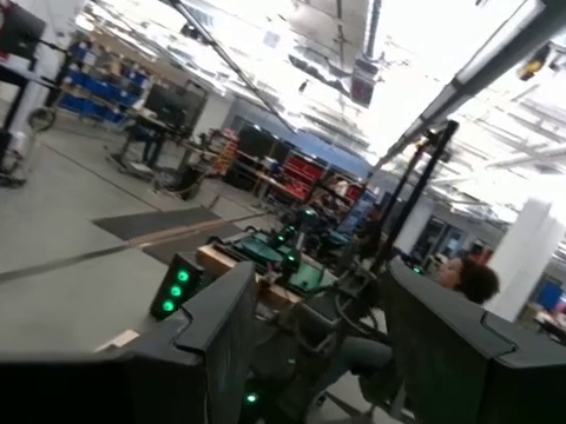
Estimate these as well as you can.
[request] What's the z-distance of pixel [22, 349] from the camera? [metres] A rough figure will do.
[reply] about 1.85 m
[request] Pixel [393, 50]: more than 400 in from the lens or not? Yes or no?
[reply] no
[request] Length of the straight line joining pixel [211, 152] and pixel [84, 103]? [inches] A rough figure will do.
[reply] about 78 in
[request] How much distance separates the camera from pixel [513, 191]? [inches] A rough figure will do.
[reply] about 191 in
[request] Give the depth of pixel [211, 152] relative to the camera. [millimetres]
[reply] about 5734 mm
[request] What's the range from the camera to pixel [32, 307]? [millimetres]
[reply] about 2158 mm
